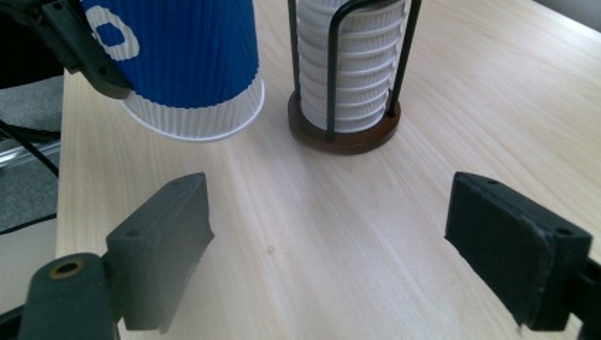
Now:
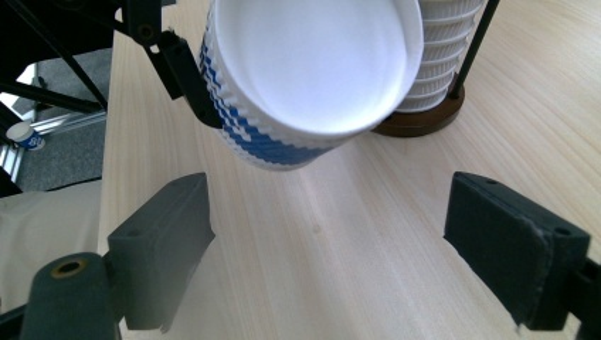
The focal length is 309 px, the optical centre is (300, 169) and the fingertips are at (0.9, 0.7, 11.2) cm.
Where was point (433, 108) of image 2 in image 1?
[372, 126]
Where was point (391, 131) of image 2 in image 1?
[337, 150]
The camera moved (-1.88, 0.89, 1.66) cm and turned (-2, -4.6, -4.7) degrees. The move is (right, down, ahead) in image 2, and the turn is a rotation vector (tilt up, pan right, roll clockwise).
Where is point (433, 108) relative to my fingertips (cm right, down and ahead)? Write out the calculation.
Same point in image 1: (372, 126)
Lens distortion: small
With the camera's turn undone = (372, 126) rotated by (2, 4.6, 4.7) degrees = (403, 121)
Shift in x = 403 - 433 = -30 px
Pixels from centre = 403 - 300 = 103 px
Depth = (focal length · move right - pixels from centre · move ahead) / shift = (309 · (-1.88) - 103 · 1.66) / (-30) = (-580.92 - 170.98) / (-30) = -751.9 / (-30) = 25.1 cm
Right of the camera = (x - centre x) · depth / focal length = (433 - 300) · 25.1 / 309 = 10.8 cm
Down from the camera = (y - centre y) · depth / focal length = (108 - 169) · 25.1 / 309 = -5.0 cm
From the fingertips = (right, down, depth) - fingertips = (10.8, -5.0, 25.1) - (0.9, 0.7, 11.2) = (9.9, -5.7, 13.9) cm
Is that point where the fingertips would close? no
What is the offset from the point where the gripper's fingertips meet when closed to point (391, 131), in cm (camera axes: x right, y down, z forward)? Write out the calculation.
Same point in image 1: (337, 150)
Lens distortion: small
With the camera's turn undone = (337, 150) rotated by (2, 4.6, 4.7) degrees = (364, 143)
Shift in x = 364 - 391 = -27 px
Pixels from centre = 364 - 300 = 64 px
Depth = (focal length · move right - pixels from centre · move ahead) / shift = (309 · (-1.88) - 64 · 1.66) / (-27) = (-580.92 - 106.24) / (-27) = -687.16 / (-27) = 25.5 cm
Right of the camera = (x - centre x) · depth / focal length = (391 - 300) · 25.5 / 309 = 7.5 cm
Down from the camera = (y - centre y) · depth / focal length = (131 - 169) · 25.5 / 309 = -3.1 cm
From the fingertips = (right, down, depth) - fingertips = (7.5, -3.1, 25.5) - (0.9, 0.7, 11.2) = (6.6, -3.8, 14.3) cm
Is that point where the fingertips would close? no
